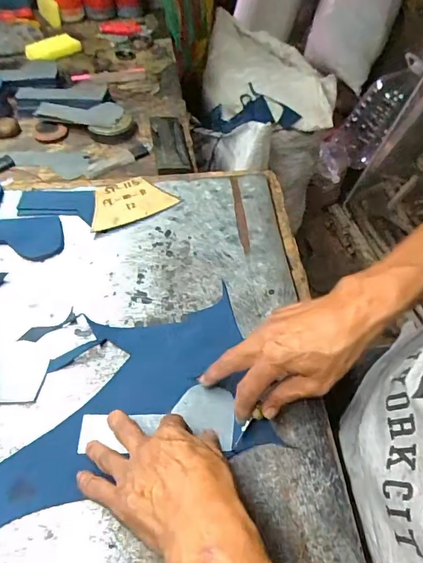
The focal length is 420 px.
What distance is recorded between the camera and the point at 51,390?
417 millimetres

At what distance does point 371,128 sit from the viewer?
1.677 m

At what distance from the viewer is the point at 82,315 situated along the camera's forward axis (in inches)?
18.21

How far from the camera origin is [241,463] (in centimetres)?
38.7

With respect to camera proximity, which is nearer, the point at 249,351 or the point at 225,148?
the point at 249,351

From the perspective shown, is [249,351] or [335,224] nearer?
[249,351]

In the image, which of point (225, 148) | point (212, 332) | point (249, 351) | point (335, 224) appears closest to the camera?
point (249, 351)

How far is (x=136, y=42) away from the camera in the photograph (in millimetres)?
951

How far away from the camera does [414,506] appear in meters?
0.280

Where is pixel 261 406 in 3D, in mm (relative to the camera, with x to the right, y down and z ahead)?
(46, 114, 380)

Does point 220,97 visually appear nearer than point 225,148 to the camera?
No

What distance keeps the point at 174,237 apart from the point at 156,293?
90 mm

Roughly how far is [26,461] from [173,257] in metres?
0.272

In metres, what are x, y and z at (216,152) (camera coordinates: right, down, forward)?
(0.012, -0.327, 1.051)

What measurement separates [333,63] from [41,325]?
68.11 inches

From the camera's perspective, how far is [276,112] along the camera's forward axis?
1.177 metres

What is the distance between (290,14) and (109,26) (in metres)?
1.547

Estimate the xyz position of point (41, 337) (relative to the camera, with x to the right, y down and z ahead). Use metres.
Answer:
(-0.182, 0.060, 0.447)

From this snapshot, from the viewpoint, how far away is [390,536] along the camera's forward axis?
0.307 meters

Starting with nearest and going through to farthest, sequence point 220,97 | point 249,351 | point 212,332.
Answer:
1. point 249,351
2. point 212,332
3. point 220,97

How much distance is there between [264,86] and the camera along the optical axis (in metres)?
1.167

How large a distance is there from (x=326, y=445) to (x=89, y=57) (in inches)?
35.35

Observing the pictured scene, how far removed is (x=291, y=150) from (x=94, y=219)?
2.784ft
